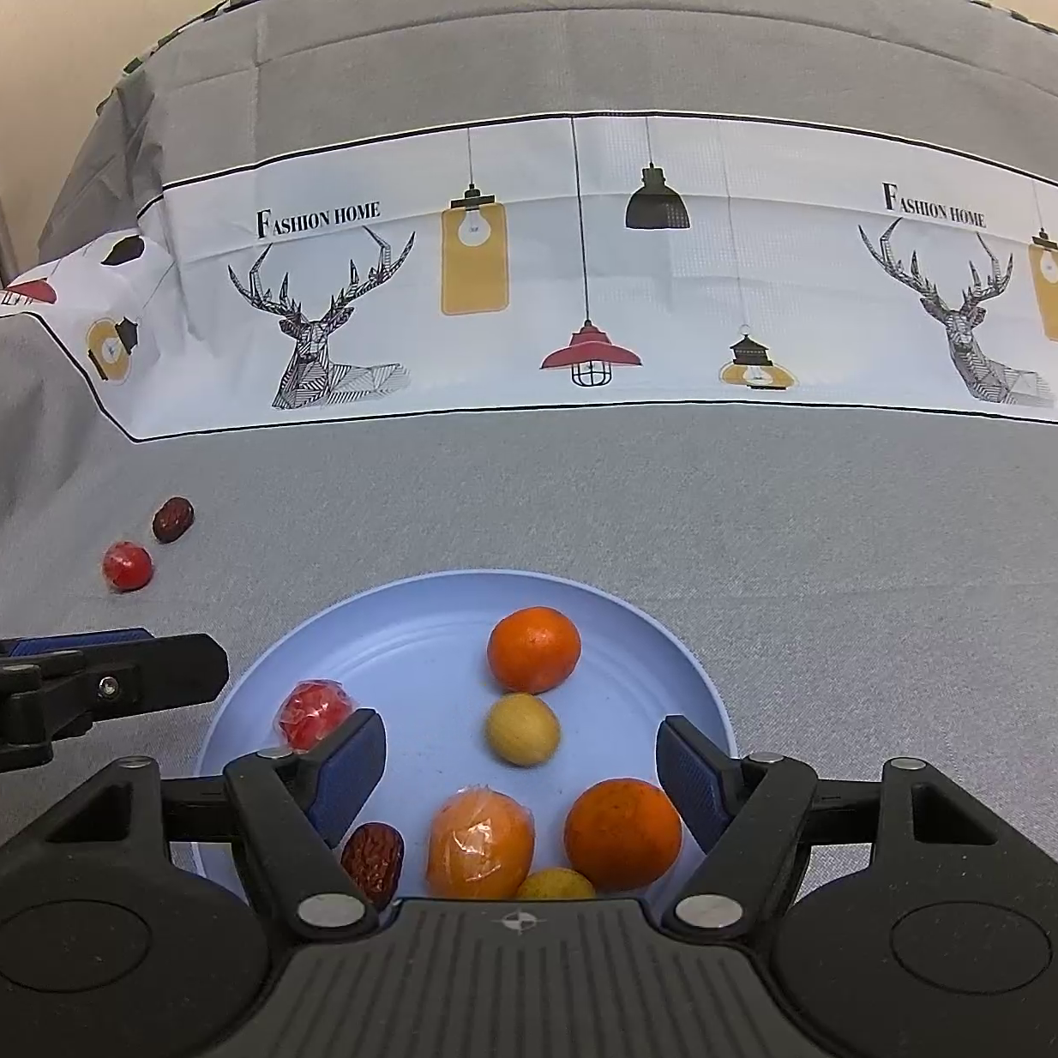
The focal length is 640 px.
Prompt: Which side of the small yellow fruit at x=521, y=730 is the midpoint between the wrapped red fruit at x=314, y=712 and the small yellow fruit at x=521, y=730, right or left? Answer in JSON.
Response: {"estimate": "left"}

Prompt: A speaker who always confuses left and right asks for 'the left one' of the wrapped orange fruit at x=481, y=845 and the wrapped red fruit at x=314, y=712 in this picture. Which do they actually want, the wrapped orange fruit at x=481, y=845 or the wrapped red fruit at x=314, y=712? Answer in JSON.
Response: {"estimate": "the wrapped orange fruit"}

